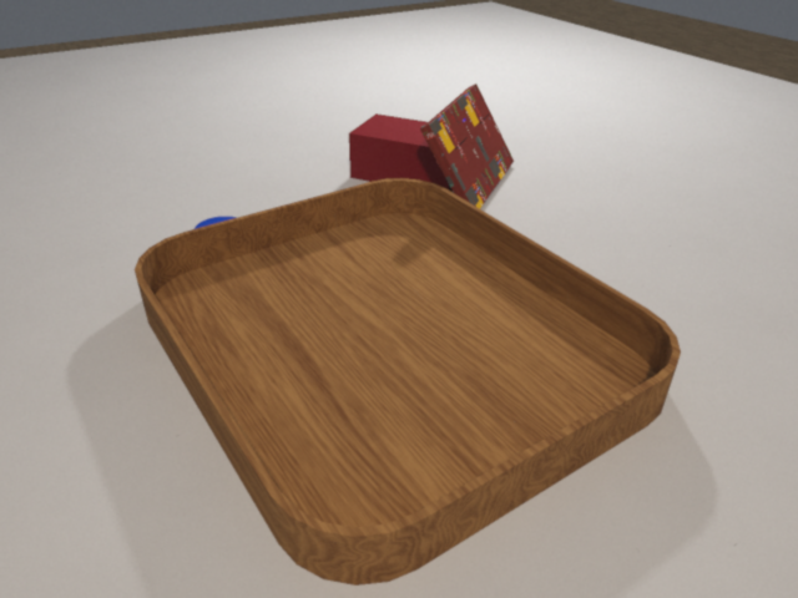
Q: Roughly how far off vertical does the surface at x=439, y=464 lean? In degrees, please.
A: 90 deg.
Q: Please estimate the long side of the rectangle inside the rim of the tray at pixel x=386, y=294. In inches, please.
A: 11 inches.
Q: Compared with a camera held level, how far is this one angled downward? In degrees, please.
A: 35 deg.
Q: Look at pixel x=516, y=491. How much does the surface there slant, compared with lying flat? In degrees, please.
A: 90 deg.
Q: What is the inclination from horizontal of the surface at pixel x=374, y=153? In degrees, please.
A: 90 deg.
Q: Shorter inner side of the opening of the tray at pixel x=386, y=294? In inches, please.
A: 9 inches.
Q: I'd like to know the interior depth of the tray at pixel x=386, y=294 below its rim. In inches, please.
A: 1 inch.
